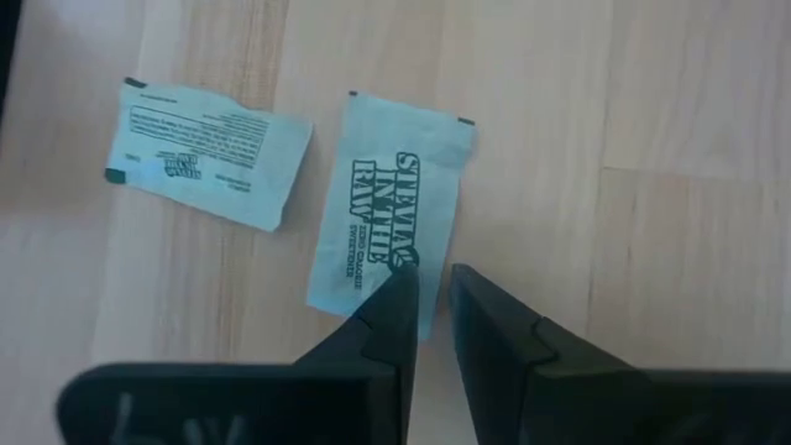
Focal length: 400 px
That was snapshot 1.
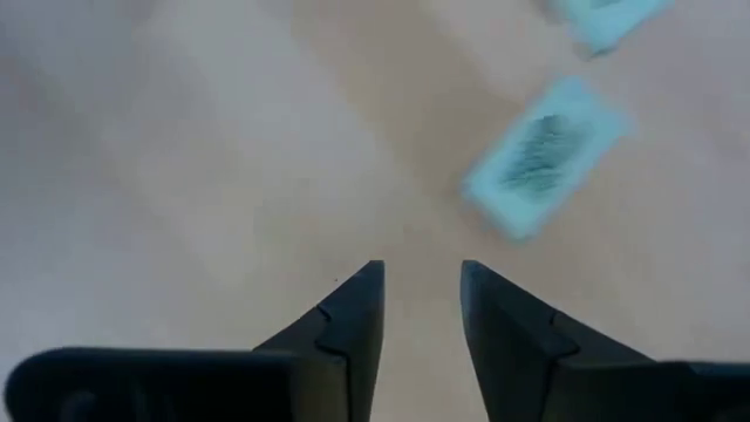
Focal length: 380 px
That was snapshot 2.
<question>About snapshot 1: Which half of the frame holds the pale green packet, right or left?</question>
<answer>left</answer>
